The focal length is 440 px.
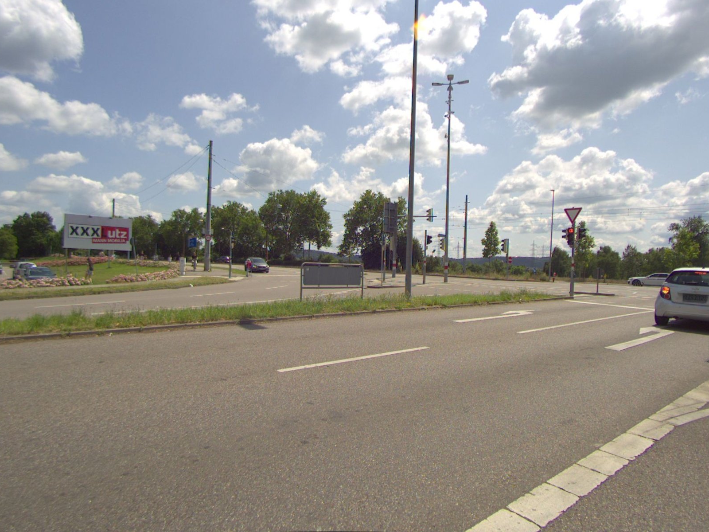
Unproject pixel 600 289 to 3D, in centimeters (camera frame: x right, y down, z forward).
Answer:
(1237, 115, 2242)

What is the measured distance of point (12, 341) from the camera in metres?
6.28

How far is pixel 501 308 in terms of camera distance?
43.7ft

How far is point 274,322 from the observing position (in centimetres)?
896

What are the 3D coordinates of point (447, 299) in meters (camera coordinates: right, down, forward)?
(2.93, 1.02, 13.93)

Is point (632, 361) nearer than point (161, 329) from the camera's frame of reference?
Yes

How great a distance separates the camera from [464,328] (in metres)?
9.32

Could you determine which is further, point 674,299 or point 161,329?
point 674,299

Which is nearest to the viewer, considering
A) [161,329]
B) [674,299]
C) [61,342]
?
[61,342]

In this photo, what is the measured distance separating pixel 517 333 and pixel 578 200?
15.1 metres

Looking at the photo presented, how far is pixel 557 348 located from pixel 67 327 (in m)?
8.32

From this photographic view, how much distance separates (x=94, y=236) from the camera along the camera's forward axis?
56620mm

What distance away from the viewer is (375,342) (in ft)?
24.3

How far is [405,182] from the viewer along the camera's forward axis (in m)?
13.7

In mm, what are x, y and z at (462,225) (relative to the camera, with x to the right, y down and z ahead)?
(17270, -6263, 70738)

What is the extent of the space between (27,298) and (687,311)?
21.3 meters

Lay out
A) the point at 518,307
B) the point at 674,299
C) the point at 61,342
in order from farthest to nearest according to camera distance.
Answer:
the point at 518,307 → the point at 674,299 → the point at 61,342

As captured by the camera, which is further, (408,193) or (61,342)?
(408,193)

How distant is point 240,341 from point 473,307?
8.50 m

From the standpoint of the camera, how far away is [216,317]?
28.8 ft

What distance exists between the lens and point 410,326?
9.34 m

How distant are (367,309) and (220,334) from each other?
4.63 metres

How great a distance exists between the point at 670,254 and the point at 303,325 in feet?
197
